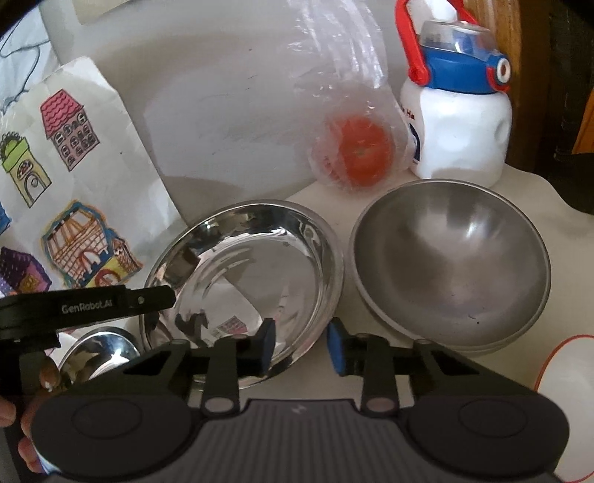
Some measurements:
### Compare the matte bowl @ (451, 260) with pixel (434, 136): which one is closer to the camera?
The matte bowl @ (451, 260).

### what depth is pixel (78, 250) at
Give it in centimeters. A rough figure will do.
18 centimeters.

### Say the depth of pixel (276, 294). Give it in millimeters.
191 millimeters.

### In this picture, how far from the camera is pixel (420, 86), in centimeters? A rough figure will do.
18 centimeters.

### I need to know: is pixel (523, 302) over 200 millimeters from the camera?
No.

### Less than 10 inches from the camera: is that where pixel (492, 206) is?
Yes.

